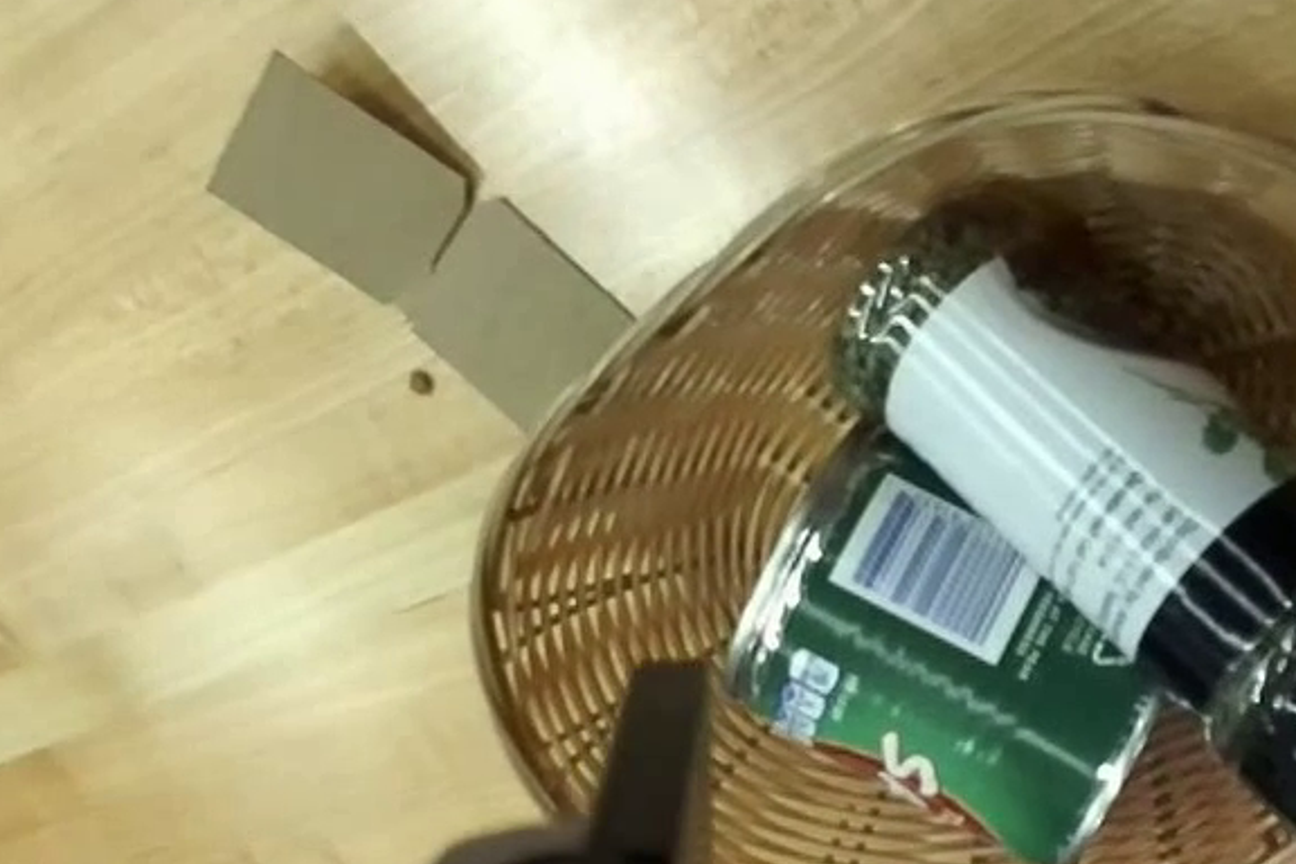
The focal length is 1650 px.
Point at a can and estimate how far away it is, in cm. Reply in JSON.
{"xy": [923, 662], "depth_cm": 29.7}
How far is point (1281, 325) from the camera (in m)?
0.314
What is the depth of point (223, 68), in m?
0.370
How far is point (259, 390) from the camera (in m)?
0.412
